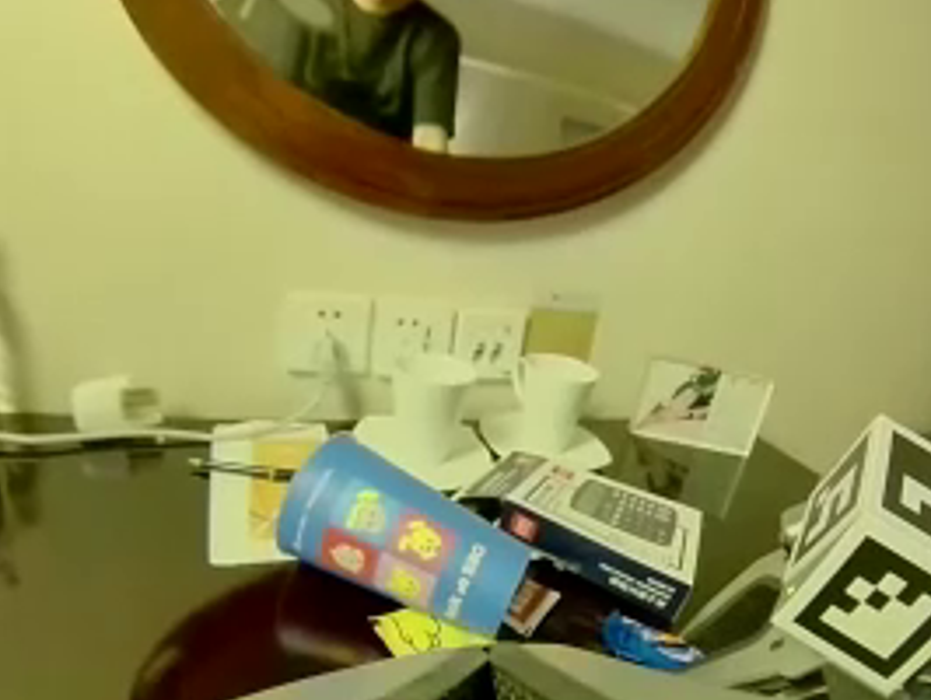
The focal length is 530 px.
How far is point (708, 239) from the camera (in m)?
0.703
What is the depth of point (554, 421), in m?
0.564
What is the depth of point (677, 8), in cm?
56.4
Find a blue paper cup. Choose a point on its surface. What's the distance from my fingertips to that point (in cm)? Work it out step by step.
Where the fingertips would meet: at (522, 617), depth ≈ 11.0 cm
Blue paper cup: at (397, 533), depth ≈ 31.3 cm
Ahead = object depth - fingertip depth = 31.3 - 11.0 = 20.3 cm
Right of the fingertips ≈ -6.2 cm
Down from the fingertips ≈ 4.5 cm
Straight-line distance = √(ahead² + right² + down²) = √(20.3² + (-6.2)² + 4.5²) = 21.7 cm
